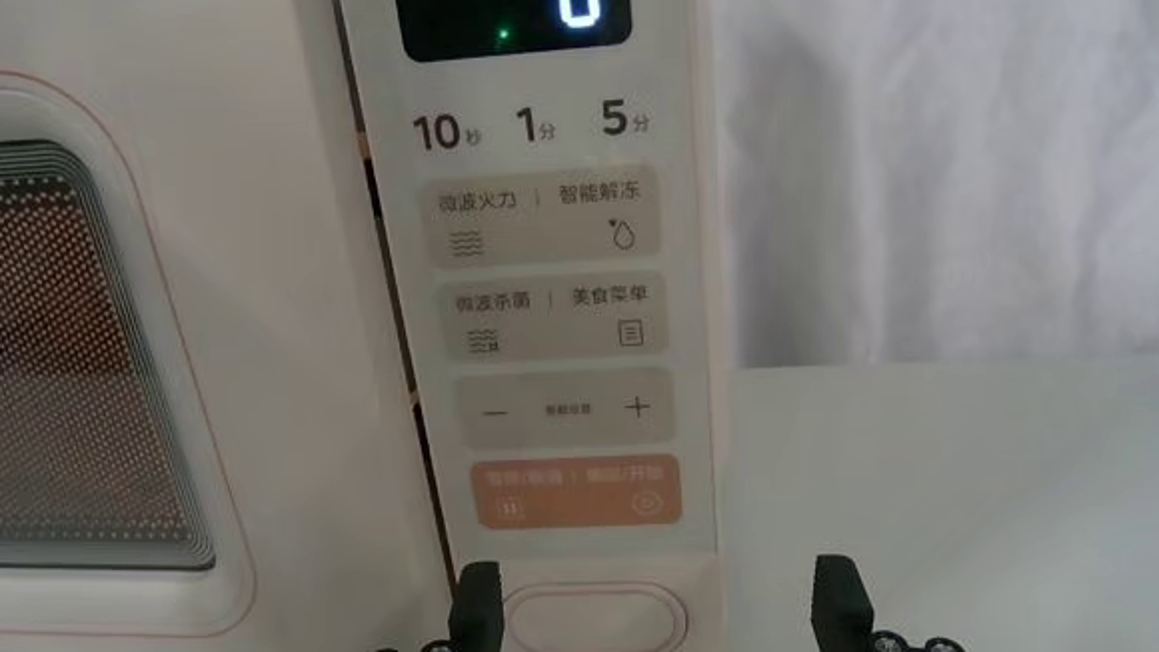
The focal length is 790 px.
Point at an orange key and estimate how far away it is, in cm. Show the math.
Location: (576, 495)
Edges: (475, 497), (680, 488)
Apparent size = sqrt((680 - 475)^2 + (497 - 488)^2) = 205 px
Actual size ≈ 5.9 cm
Depth = focal length * actual size / apparent size = 790 * 5.9 / 205 = 22.7 cm
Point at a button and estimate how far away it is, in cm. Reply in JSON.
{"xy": [598, 621], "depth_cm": 23.9}
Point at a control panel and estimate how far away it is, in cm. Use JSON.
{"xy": [560, 197], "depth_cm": 19.1}
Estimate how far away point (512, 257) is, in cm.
19.8
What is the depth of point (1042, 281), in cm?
53.0
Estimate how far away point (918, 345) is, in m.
0.556
